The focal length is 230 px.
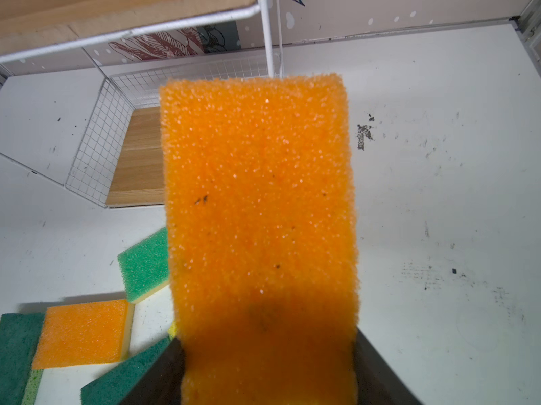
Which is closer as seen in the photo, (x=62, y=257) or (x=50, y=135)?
(x=62, y=257)

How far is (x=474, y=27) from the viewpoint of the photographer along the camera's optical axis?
42.6 cm

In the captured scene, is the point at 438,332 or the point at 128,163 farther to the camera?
the point at 128,163

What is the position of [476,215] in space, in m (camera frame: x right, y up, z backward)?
(0.274, -0.016, -0.304)

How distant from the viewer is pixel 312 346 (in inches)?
3.12

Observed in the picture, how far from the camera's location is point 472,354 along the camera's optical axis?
253 mm

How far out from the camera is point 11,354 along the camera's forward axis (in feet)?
0.98

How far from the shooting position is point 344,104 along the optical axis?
8.3 cm

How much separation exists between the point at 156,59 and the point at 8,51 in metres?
0.48

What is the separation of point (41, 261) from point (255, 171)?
47.0 centimetres

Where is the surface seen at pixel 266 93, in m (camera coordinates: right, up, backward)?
(-0.002, 0.036, -0.081)

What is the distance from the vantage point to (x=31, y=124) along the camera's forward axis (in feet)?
1.60

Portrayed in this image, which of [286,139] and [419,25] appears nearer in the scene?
[286,139]

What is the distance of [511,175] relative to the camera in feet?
1.04

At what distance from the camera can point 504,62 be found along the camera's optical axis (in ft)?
1.27

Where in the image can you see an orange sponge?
(259, 210)

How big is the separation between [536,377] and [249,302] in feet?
1.16
